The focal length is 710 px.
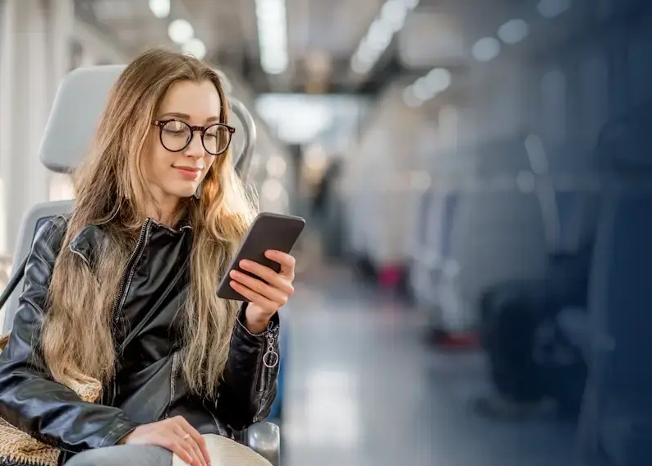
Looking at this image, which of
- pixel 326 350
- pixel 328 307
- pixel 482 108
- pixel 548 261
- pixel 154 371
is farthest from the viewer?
pixel 328 307

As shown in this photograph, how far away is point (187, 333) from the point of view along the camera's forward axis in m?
1.29

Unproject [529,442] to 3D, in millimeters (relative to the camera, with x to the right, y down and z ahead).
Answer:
(896, 923, 3147)

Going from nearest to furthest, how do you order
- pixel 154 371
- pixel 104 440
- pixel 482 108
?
pixel 104 440, pixel 154 371, pixel 482 108

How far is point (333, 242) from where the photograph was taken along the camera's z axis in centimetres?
1495

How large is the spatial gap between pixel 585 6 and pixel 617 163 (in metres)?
0.49

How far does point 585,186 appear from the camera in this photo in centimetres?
218

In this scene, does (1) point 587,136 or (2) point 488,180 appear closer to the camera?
(1) point 587,136

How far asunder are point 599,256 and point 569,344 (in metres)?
0.63

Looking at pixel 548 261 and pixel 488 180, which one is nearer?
pixel 548 261

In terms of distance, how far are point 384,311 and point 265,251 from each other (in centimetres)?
644

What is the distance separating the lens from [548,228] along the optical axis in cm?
289

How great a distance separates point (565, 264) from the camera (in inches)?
98.7

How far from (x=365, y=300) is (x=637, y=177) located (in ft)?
21.9

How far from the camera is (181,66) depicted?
1264 millimetres

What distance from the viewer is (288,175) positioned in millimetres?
18110

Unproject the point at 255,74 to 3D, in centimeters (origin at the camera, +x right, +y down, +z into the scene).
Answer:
(-120, -271, 1220)

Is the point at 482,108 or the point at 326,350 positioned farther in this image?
the point at 326,350

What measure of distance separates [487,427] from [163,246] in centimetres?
254

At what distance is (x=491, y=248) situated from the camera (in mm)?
3993

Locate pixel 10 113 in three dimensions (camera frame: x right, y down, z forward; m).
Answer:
(-1.38, -0.53, 3.13)

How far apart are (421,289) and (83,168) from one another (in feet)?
13.7

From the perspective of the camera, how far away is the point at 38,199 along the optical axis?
3210 millimetres
